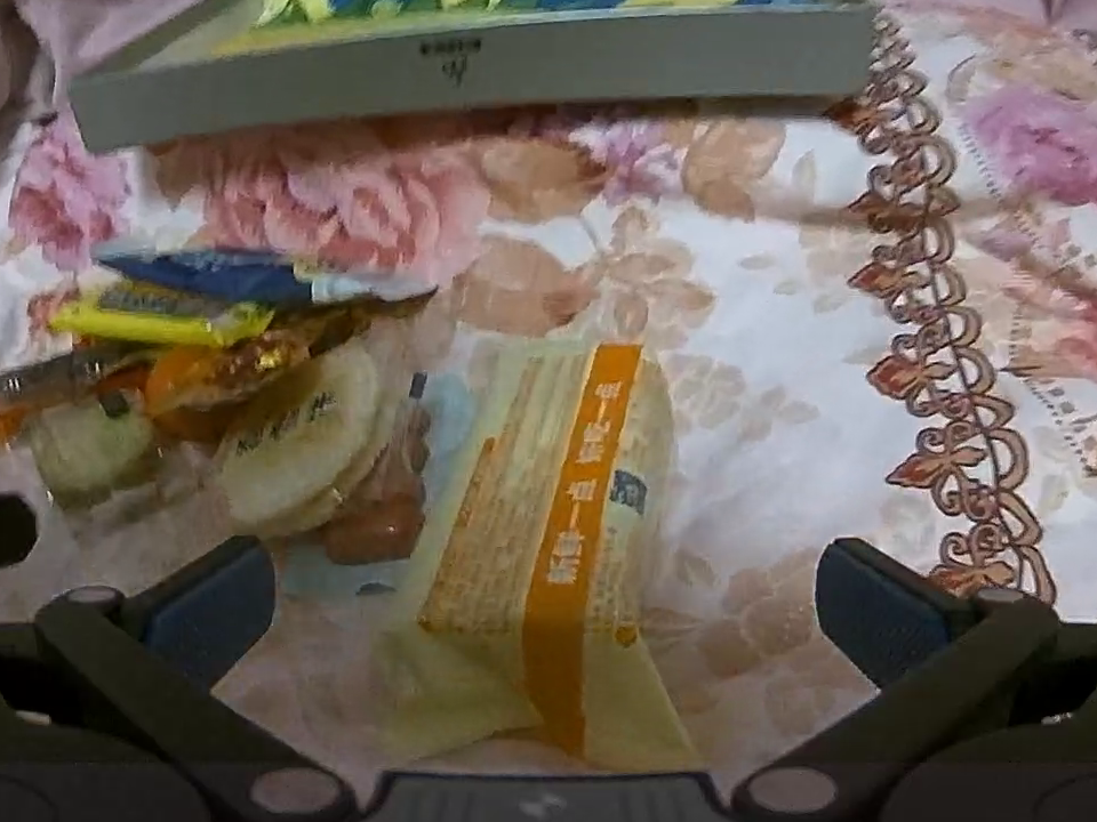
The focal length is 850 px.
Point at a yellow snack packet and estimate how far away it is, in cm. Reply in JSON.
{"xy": [515, 622], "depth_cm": 18.4}
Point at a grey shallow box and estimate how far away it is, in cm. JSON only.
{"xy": [167, 86], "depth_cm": 32.2}
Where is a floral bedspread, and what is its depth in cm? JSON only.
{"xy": [1049, 317], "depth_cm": 30.0}
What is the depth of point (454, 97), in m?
0.32
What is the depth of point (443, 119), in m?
0.36
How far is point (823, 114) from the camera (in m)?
0.34
